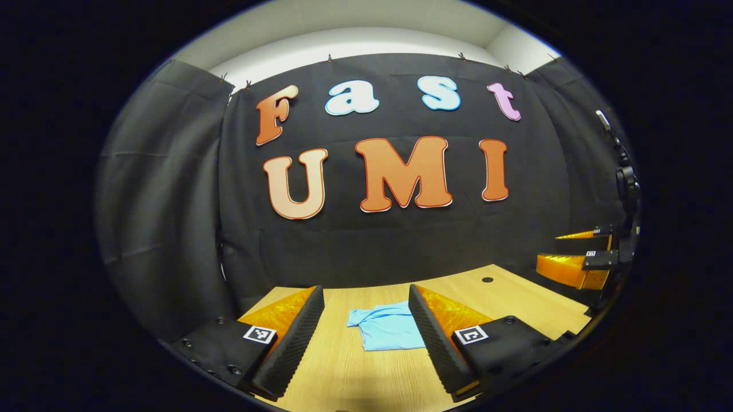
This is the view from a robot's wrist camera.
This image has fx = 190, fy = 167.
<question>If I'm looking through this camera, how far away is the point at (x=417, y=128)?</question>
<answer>26.8 in</answer>
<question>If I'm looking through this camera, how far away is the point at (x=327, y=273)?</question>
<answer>30.0 in</answer>
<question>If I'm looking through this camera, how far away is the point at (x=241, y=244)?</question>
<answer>27.9 in</answer>
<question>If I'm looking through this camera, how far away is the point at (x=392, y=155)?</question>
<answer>27.0 in</answer>
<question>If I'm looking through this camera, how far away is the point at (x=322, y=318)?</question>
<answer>20.8 in</answer>
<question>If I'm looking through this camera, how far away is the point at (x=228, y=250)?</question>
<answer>26.3 in</answer>
